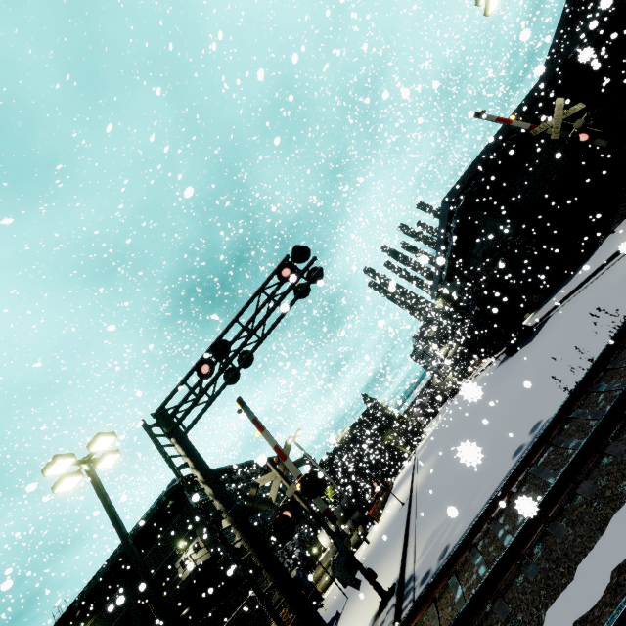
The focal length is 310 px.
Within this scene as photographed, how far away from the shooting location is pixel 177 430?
34.8 feet

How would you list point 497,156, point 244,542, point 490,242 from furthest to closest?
point 490,242 → point 497,156 → point 244,542

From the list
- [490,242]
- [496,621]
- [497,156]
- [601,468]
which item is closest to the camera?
[496,621]

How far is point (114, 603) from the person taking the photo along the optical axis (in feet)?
85.5

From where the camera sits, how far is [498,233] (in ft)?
84.3

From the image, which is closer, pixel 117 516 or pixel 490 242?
pixel 117 516

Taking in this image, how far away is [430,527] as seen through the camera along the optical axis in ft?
36.6

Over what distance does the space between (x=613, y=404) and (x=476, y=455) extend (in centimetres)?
433

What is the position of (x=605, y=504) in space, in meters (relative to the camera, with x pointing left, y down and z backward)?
(-3.73, 2.44, -3.99)

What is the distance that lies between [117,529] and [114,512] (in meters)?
0.56

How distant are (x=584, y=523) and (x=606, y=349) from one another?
170 inches

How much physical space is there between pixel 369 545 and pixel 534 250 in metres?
24.9

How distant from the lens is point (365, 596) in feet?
37.9

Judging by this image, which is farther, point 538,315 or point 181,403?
point 538,315

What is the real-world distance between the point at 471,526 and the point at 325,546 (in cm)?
3471

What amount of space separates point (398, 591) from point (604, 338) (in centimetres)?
882

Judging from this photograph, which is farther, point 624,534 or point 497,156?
point 497,156

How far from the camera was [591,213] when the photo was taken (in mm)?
22469

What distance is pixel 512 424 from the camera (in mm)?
10938

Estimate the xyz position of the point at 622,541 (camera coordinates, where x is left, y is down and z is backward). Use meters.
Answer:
(-3.39, 2.50, -3.43)

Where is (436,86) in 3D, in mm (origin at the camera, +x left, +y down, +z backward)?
(-2863, -5239, -7242)

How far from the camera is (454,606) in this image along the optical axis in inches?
219

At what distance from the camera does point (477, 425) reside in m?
17.0
